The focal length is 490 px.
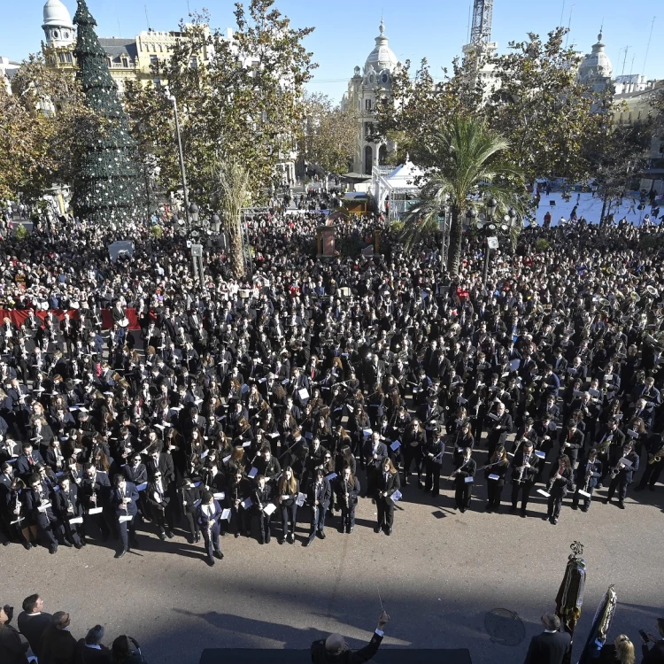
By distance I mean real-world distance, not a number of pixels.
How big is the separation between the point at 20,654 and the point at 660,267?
936 inches

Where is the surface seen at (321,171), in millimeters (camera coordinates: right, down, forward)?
(-1484, -23415, 70875)

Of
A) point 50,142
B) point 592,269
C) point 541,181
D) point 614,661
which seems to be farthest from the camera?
point 541,181

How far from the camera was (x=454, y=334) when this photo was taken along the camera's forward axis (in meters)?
13.9

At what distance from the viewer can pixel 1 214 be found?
109 feet

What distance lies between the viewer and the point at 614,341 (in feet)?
42.4

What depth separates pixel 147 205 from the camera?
34500mm

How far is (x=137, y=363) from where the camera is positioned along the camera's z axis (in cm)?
1293

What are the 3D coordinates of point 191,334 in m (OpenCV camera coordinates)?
(-4.36, 0.07, 15.12)

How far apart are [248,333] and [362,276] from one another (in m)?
7.34

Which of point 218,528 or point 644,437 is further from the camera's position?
point 644,437

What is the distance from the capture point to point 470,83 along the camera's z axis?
3019 cm

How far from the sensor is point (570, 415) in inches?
422

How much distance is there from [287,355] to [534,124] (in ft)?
74.8

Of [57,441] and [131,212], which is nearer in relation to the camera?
[57,441]

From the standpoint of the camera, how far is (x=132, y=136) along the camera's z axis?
110 ft

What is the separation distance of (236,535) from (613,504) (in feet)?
23.3

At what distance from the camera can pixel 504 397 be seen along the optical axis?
1093 centimetres

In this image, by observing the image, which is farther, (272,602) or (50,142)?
(50,142)

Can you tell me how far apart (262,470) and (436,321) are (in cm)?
831

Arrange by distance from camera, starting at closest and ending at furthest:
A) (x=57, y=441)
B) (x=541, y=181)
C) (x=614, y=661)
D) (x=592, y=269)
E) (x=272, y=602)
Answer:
(x=614, y=661) < (x=272, y=602) < (x=57, y=441) < (x=592, y=269) < (x=541, y=181)

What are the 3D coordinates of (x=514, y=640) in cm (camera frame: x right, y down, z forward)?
(249, 420, 661)

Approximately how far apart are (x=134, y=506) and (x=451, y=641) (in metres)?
5.31
